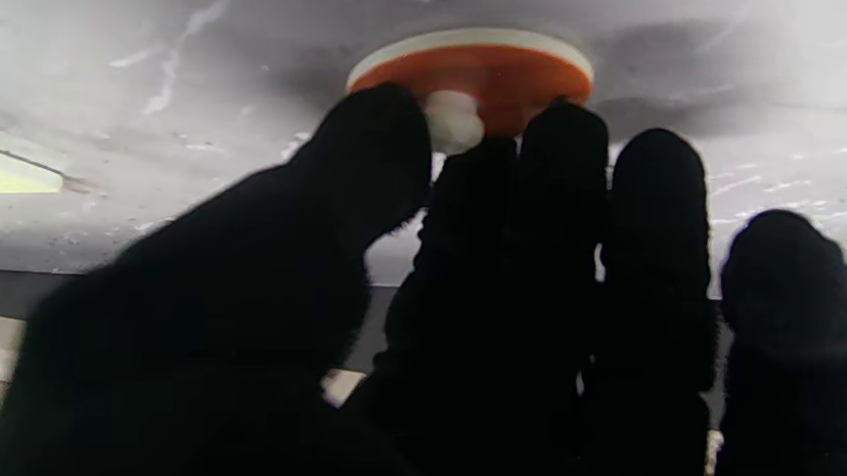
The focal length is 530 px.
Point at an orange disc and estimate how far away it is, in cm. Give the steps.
Location: (513, 67)
Endpoints: (361, 62), (589, 95)
Apparent size = √((589 - 361)² + (95 - 62)²) = 230 px
True size ≈ 4.4 cm
Depth = focal length × true size / apparent size = 530 × 4.4 / 230 = 10.1 cm
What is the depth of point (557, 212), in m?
0.104
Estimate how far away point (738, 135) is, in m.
0.120
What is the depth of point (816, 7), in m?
0.077
